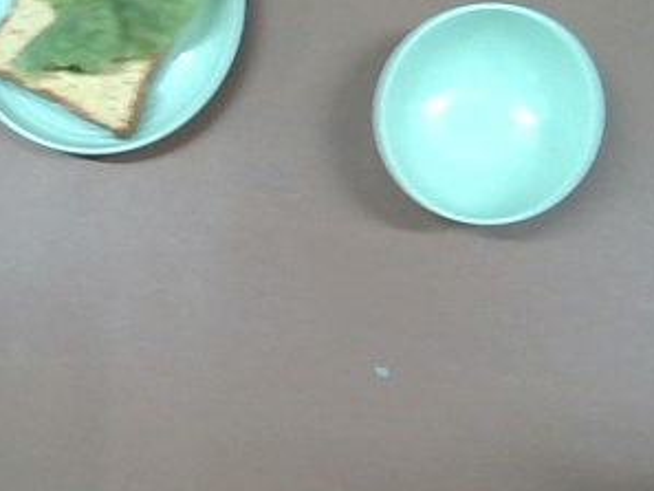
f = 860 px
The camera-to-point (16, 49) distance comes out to 581 mm.
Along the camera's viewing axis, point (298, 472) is 584 mm out.
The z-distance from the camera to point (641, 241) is 595 mm.
